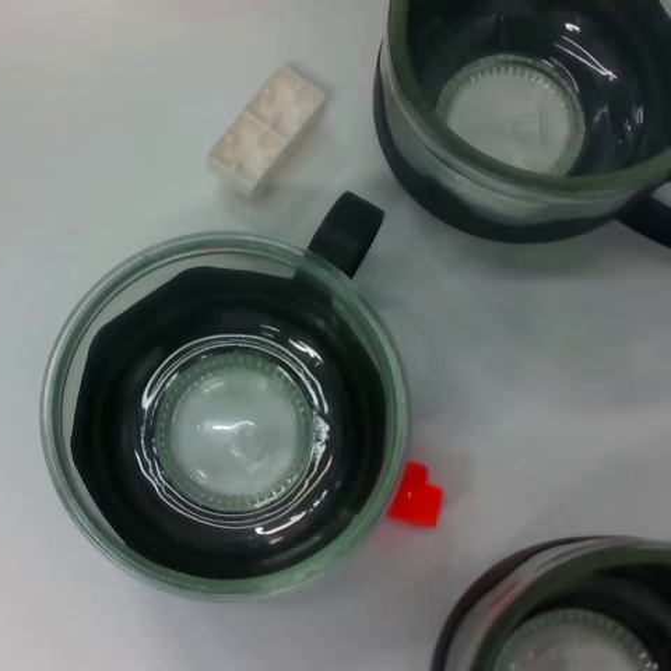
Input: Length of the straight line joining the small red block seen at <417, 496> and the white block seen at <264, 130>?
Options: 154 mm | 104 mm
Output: 104 mm
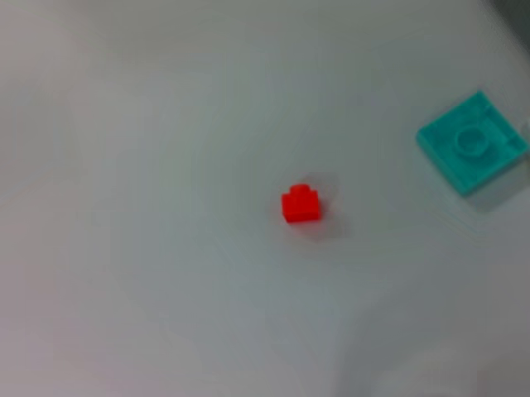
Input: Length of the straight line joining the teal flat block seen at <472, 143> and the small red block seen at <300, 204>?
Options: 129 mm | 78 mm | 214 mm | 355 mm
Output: 78 mm
